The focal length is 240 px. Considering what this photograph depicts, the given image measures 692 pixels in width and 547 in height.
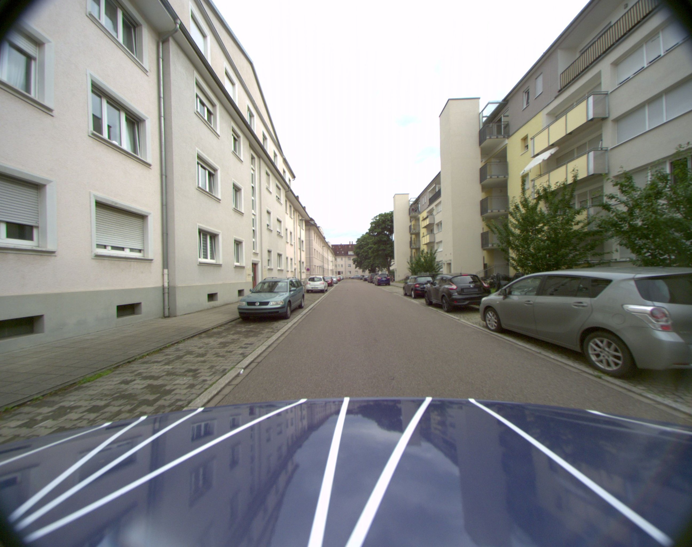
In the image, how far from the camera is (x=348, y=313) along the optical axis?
10.2m

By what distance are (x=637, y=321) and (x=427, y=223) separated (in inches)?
1422

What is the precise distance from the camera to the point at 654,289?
332cm

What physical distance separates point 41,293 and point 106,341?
5.20 feet

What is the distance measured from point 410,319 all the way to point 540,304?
14.4ft

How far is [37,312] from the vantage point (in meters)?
5.04

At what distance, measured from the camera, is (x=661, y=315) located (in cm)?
314

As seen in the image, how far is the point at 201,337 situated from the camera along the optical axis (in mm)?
6645

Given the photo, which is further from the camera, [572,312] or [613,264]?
[613,264]

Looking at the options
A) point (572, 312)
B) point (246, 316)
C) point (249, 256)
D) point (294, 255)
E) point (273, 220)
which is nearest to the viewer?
point (572, 312)

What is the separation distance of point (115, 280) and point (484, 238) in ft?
73.5

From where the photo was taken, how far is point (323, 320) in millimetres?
8983

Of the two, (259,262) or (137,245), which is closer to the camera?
(137,245)

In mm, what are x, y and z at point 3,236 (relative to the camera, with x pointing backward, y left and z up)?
(-4882, 6919, 794)

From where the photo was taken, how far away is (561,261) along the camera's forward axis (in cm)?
1186

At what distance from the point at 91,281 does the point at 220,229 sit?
19.7 ft

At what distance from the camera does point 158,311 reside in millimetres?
8173

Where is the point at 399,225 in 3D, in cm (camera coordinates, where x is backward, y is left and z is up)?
(-4473, -964, 942)

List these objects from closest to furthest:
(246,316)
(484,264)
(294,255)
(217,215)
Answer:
(246,316)
(217,215)
(484,264)
(294,255)

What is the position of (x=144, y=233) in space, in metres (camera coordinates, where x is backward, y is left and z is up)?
(-7.87, 6.55, 1.37)

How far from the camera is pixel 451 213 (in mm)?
20698

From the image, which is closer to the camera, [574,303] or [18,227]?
[574,303]

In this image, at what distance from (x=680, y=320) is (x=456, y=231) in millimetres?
18718
